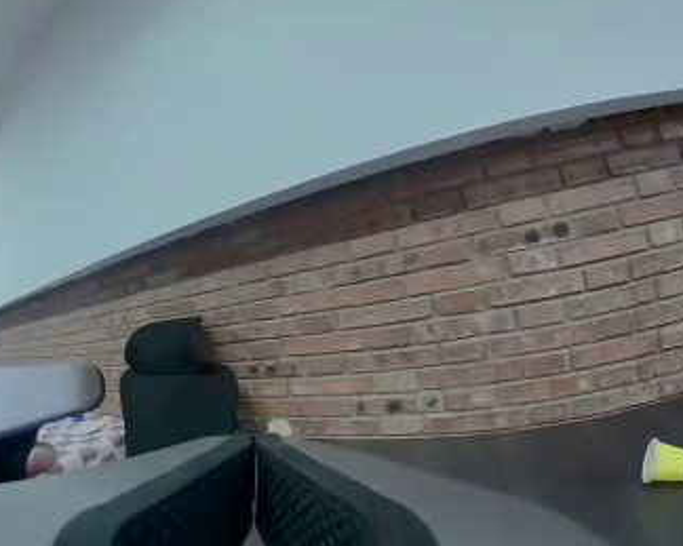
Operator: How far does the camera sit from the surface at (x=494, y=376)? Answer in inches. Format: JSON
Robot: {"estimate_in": 28.0}
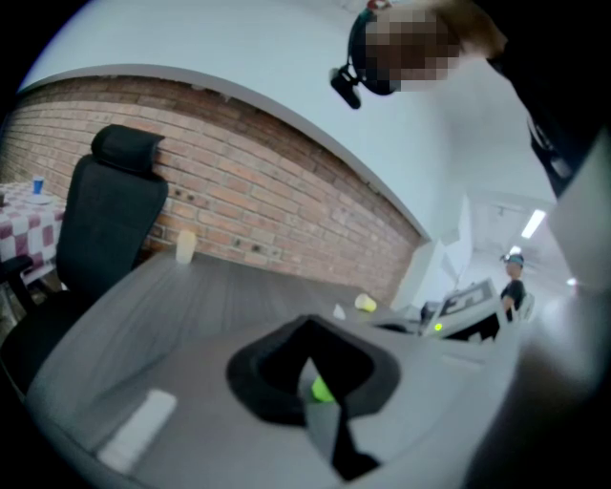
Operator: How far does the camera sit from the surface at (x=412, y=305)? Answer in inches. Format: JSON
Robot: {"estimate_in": 45.0}
